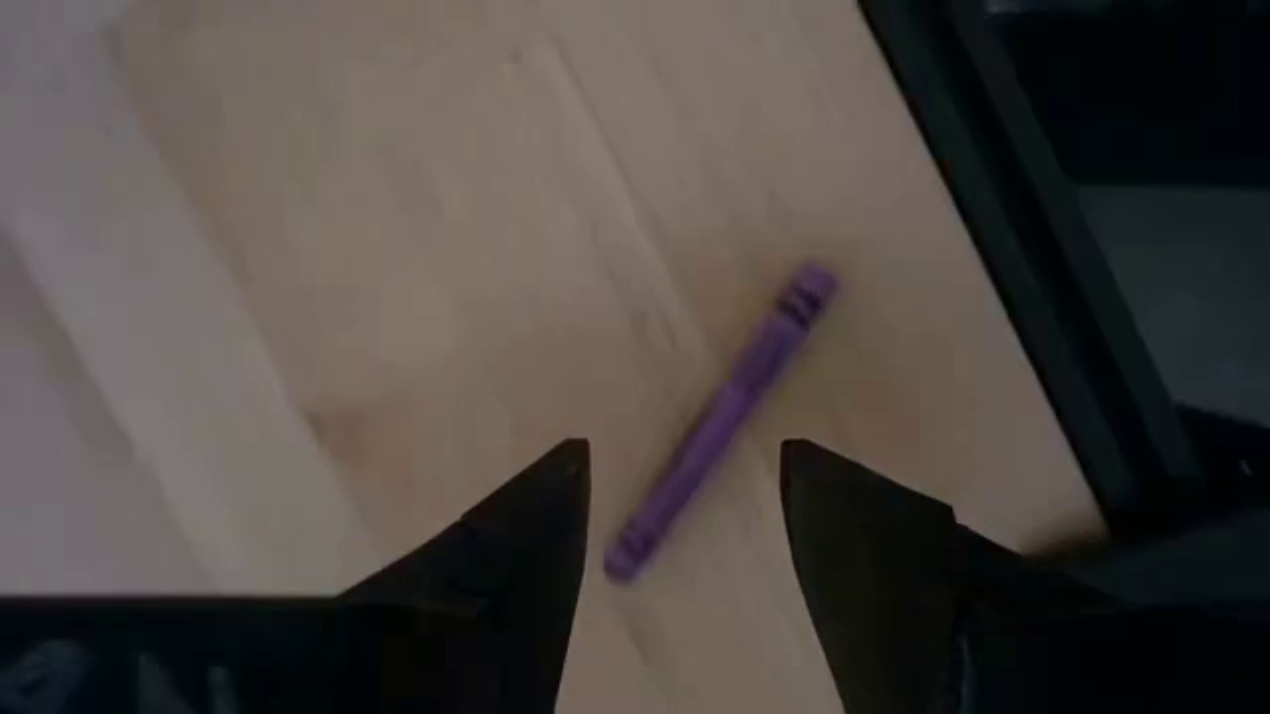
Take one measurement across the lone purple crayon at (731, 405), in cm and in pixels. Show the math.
Actual size ≈ 8.4 cm
Edges: (615, 579), (824, 268)
Size in pixels = √((824 − 615)² + (579 − 268)²) = 375 px
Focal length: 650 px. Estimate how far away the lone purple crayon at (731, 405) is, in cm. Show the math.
Distance from the camera = focal length × actual size / size in pixels = 650 × 8.4 / 375 = 14.6 cm
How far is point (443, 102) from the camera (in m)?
0.14
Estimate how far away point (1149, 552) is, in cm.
12.6
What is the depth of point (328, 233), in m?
0.15
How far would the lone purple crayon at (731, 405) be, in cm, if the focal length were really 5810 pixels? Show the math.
Distance from the camera = focal length × actual size / size in pixels = 5810 × 8.4 / 375 = 130.1 cm
